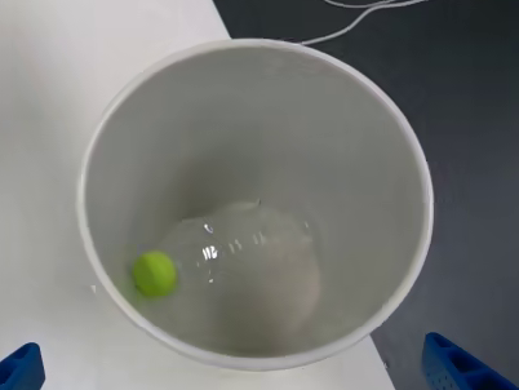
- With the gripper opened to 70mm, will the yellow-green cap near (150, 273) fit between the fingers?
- yes
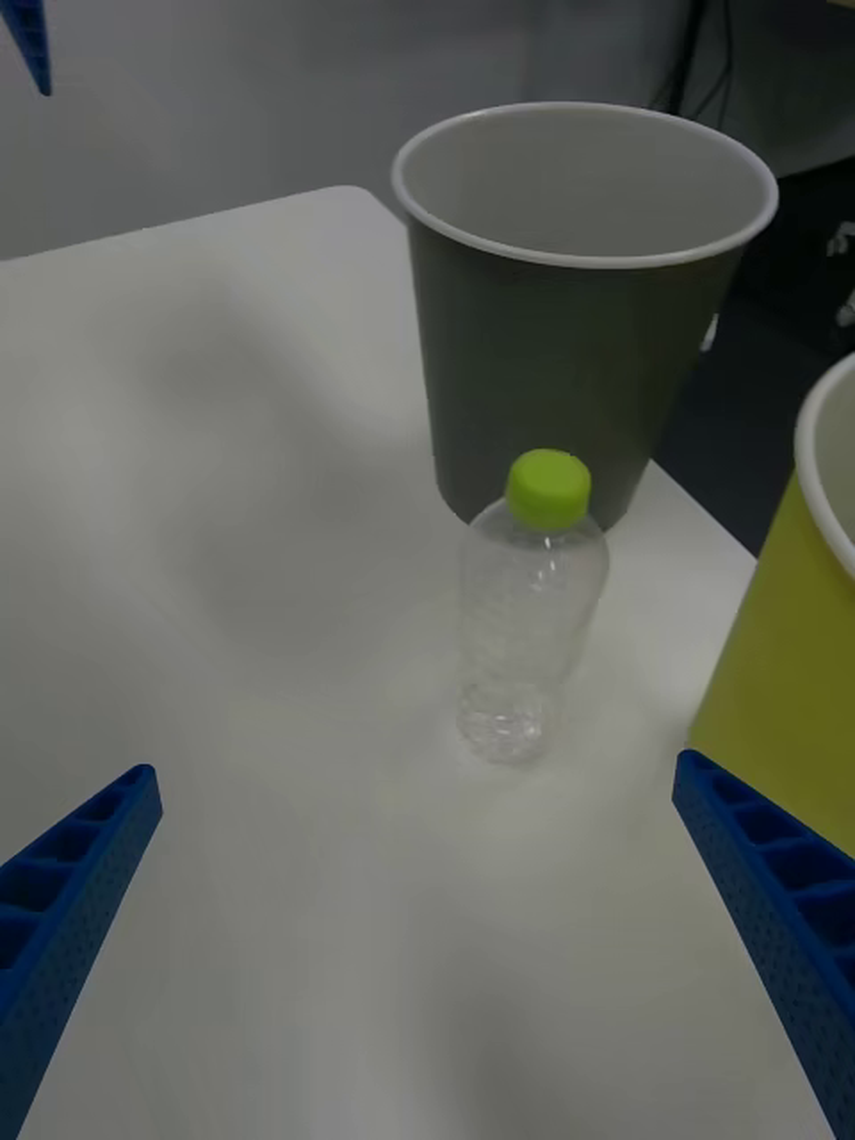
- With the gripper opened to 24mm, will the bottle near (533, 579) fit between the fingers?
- no
